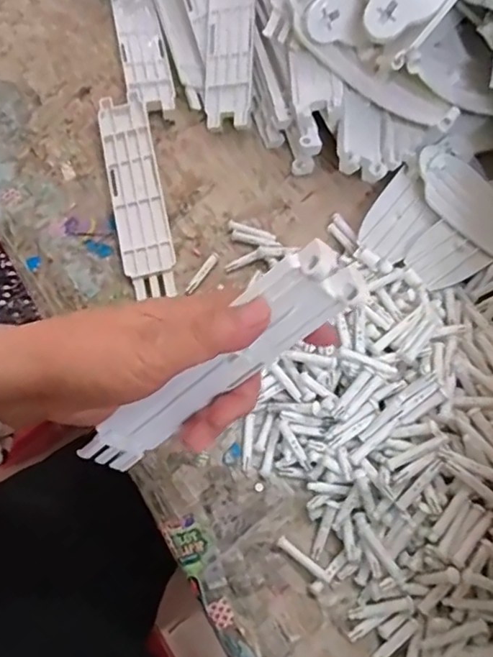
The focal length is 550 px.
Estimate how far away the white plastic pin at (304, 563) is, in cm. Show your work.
Edges: (278, 539), (329, 582)
Actual size: about 4.3 cm
Size in pixels = sqrt((329 - 278)^2 + (582 - 539)^2) = 67 px
Distance from the camera = focal length * actual size / size in pixels = 550 * 4.3 / 67 = 35.3 cm
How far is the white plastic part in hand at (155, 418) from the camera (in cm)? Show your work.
Edges: (78, 457), (350, 266)
Actual size: about 16.9 cm
Size in pixels = sqrt((350 - 78)^2 + (457 - 266)^2) = 332 px
Distance from the camera = focal length * actual size / size in pixels = 550 * 16.9 / 332 = 28.0 cm
